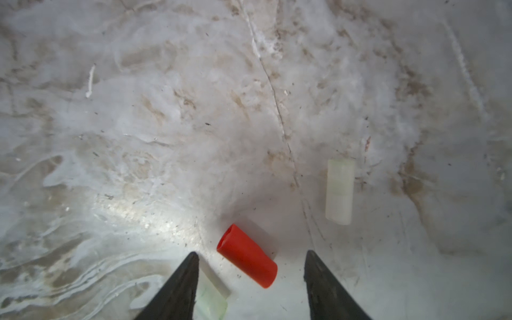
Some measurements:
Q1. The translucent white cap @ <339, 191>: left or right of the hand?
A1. Right.

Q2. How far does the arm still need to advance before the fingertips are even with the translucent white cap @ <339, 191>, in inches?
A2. 1.3 inches.

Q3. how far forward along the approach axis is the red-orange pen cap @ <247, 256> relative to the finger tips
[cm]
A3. 1.1 centimetres.

